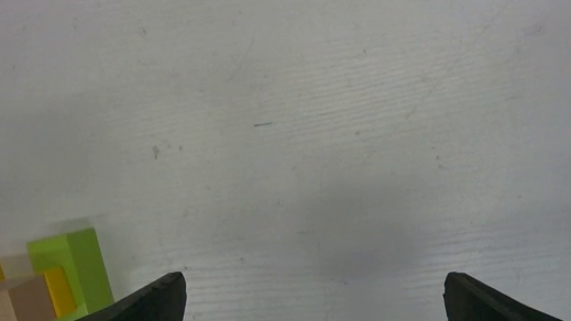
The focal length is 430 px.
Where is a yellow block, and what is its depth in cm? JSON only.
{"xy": [59, 289], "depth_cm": 22.1}
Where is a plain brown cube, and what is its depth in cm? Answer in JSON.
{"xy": [6, 311], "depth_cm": 19.6}
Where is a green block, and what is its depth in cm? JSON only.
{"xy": [74, 251], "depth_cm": 22.9}
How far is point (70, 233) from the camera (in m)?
0.230
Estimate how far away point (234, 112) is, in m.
0.232
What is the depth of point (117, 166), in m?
0.242
